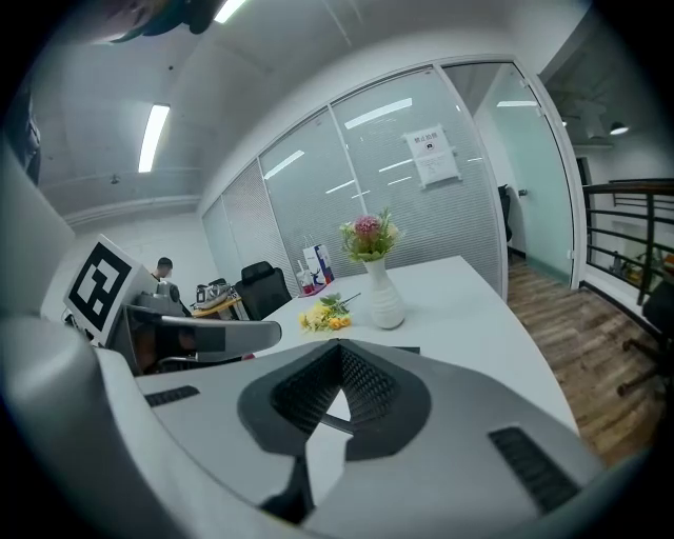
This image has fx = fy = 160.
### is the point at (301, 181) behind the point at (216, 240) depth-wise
no

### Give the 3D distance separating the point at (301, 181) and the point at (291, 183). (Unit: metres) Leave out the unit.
0.16

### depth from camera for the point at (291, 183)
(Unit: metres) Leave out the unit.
1.71

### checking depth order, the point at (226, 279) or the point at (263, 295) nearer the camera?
point at (263, 295)

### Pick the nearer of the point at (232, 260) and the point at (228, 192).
point at (228, 192)

